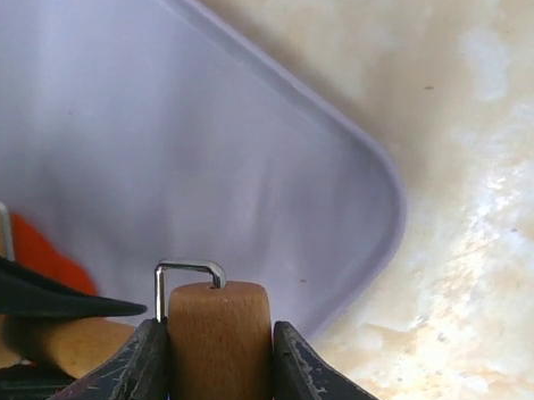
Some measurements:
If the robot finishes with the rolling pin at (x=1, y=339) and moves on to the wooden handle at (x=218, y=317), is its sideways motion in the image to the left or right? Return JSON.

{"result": "right"}

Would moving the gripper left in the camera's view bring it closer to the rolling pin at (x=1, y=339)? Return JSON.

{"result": "yes"}

